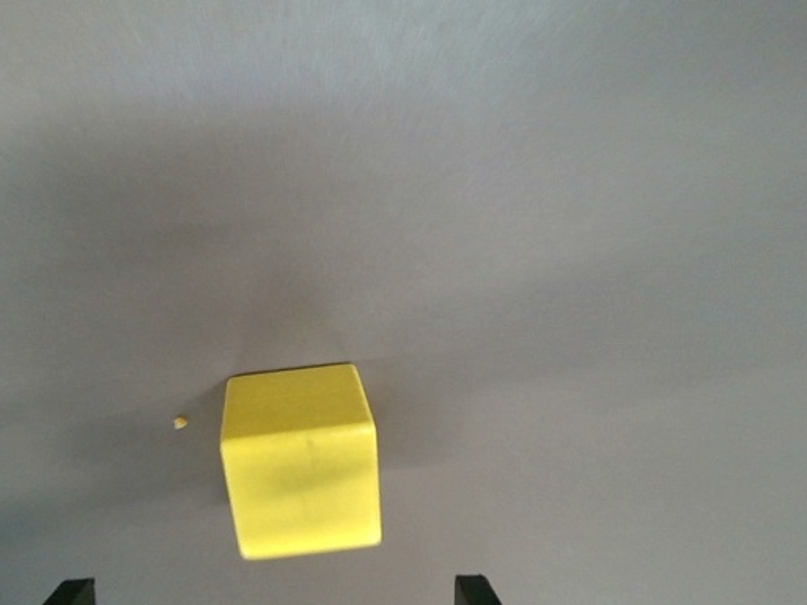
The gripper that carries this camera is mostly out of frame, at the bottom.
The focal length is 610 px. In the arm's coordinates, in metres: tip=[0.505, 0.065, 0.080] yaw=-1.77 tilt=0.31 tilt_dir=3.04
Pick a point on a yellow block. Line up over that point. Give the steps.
Yellow block: at (301, 465)
Spot straight below the gripper: (278, 512)
Offset right in the picture ≈ 0.008 m
Offset up in the picture ≈ 0.017 m
Picture right, in the arm's axes = (cos(yaw), sin(yaw)) = (cos(-1.77), sin(-1.77)) = (-0.198, -0.980)
Picture up, in the arm's axes = (-sin(yaw), cos(yaw)) = (0.980, -0.198)
Move = offset right × picture right + offset up × picture up = 0.008 × (-0.198, -0.980) + 0.017 × (0.980, -0.198) = (0.015, -0.011) m
New position = tip + move = (0.505, 0.065) + (0.015, -0.011) = (0.520, 0.054) m
Length of the move = √(0.015² + (-0.011)²) = 0.019 m
Lined up to begin with (within 0.02 m)? 0.019 < 0.02, so yes
